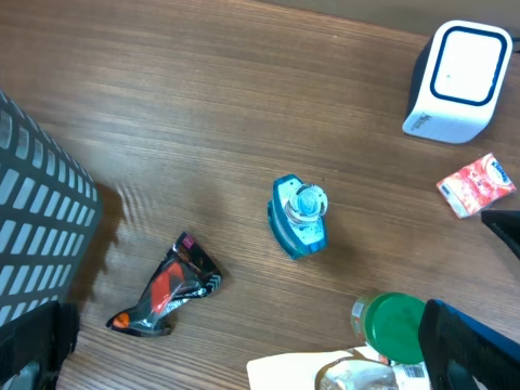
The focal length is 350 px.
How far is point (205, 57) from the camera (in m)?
0.512
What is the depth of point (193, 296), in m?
0.420
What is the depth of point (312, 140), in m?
0.477
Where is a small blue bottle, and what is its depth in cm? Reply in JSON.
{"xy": [299, 205], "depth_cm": 27.9}
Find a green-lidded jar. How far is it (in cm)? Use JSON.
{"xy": [388, 312], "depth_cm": 34.5}
